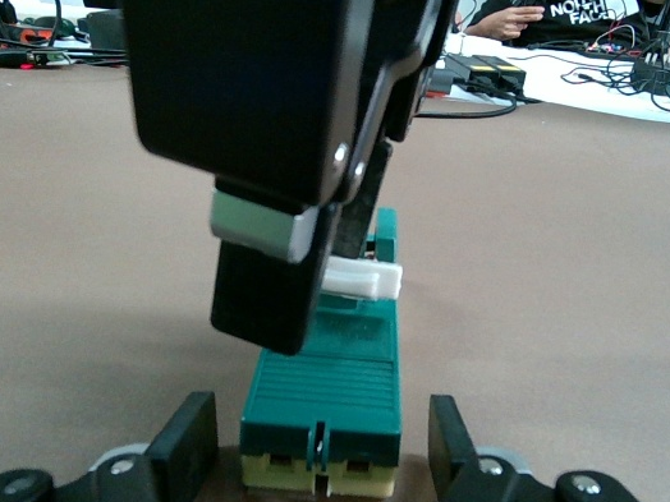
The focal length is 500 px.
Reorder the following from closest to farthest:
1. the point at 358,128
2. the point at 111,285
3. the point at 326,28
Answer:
the point at 326,28
the point at 358,128
the point at 111,285

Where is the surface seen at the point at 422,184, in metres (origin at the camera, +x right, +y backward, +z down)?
(0.063, -0.352, -0.048)

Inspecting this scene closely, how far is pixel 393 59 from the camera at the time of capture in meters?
0.097

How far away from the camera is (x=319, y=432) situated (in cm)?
13.2

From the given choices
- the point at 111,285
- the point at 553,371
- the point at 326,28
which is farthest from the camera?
the point at 111,285

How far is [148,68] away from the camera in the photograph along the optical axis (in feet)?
0.247

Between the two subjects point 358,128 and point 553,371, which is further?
point 553,371

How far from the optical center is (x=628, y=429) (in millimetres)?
167

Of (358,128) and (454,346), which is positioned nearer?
(358,128)

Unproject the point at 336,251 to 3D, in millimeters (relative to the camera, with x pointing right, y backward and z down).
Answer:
(1, -153, 0)

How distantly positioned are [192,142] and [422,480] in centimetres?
12.1

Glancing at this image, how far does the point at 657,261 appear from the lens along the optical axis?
0.892 ft

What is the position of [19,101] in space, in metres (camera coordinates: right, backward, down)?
(-0.292, -0.473, -0.139)

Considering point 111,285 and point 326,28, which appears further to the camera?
point 111,285

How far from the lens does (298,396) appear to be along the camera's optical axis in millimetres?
137

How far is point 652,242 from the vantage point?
293 millimetres

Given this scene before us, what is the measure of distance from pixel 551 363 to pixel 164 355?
0.152 meters

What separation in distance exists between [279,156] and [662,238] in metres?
0.309

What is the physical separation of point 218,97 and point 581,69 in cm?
98.7

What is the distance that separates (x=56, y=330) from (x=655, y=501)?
0.219m

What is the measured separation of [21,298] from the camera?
21.7 cm

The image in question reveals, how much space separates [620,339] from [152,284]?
0.693 ft

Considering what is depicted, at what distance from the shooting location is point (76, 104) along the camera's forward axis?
1.563ft
